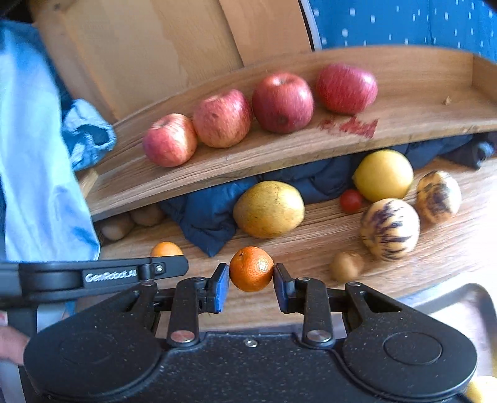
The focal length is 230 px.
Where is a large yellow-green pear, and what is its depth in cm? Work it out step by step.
Location: (269, 209)
Edges: (237, 225), (300, 194)
Span in pixels = √((300 - 237)² + (225 - 194)²) = 70 px
Real span ≈ 6.8 cm
Distance = focal length × real span / span in pixels = 230 × 6.8 / 70 = 22.3 cm
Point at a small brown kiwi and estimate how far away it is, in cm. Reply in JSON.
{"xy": [346, 266], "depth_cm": 16.8}
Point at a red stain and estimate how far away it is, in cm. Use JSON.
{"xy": [349, 126], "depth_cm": 21.6}
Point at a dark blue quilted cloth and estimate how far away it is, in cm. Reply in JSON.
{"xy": [208, 214], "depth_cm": 24.0}
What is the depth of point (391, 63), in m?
0.213
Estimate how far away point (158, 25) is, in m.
0.201
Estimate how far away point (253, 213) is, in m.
0.216
